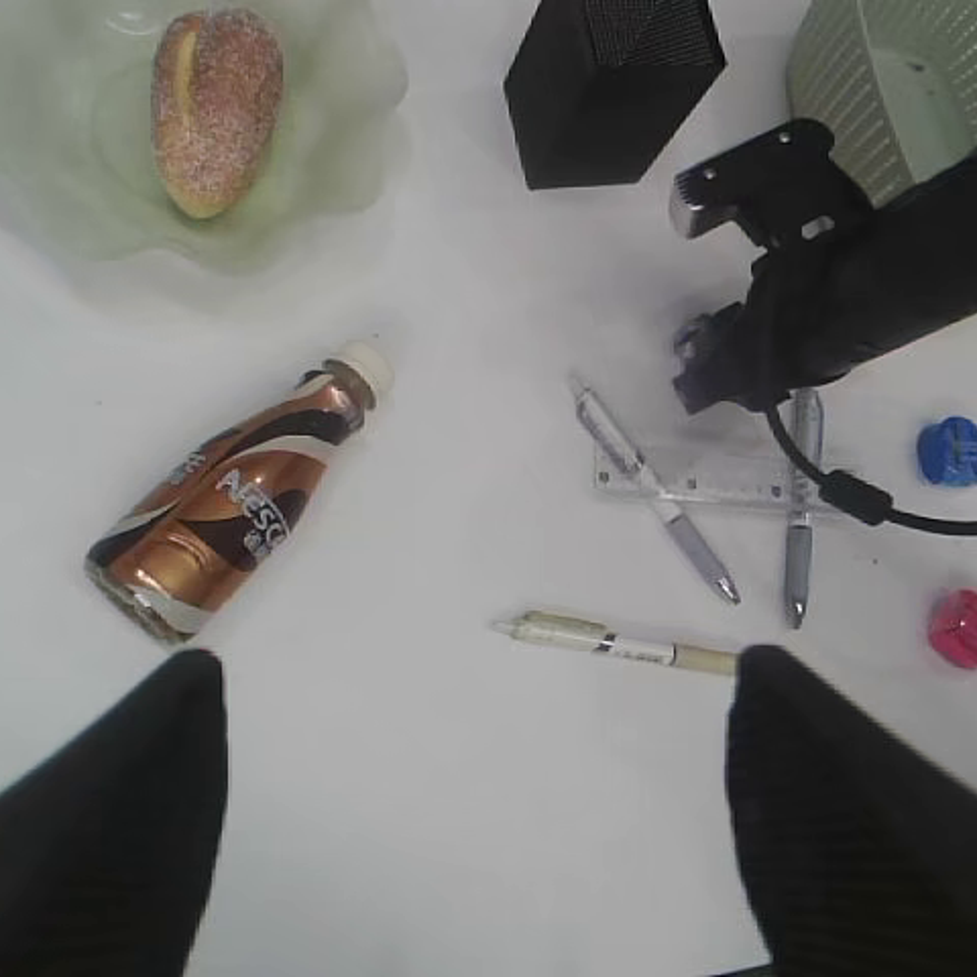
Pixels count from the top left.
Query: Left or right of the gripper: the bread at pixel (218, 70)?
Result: left
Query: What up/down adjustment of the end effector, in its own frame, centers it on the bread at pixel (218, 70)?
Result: Up: 7.2 centimeters.
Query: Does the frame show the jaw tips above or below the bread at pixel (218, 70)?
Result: Below.
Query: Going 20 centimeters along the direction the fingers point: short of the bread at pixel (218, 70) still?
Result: Yes.
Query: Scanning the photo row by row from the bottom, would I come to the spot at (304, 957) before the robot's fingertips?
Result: Yes.
